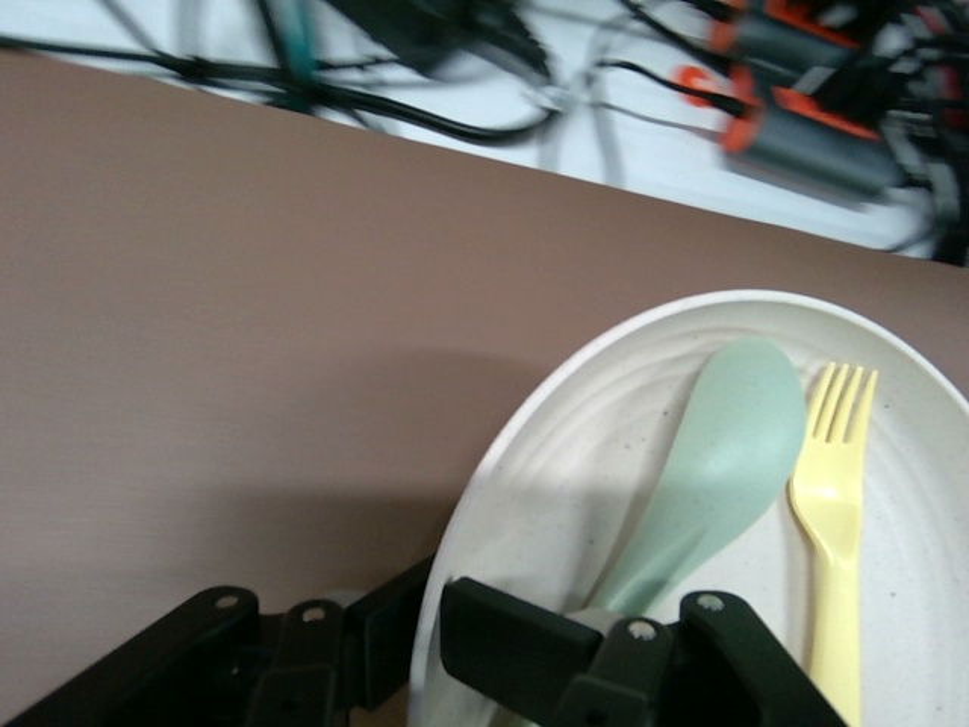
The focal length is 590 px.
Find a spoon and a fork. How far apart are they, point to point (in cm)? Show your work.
Spoon: at (732, 461), depth ≈ 15.8 cm
Fork: at (825, 480), depth ≈ 17.2 cm
Gap in the image plane ≈ 3.5 cm
Depth gap = 17.2 − 15.8 = 1.4 cm
Total distance = √(gap in the image plane² + depth gap²) = √(3.5² + 1.4²) = 3.8 cm
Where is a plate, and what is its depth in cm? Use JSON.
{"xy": [577, 461], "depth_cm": 16.0}
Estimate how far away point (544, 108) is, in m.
0.295
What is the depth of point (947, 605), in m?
0.178
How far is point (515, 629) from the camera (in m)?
0.113
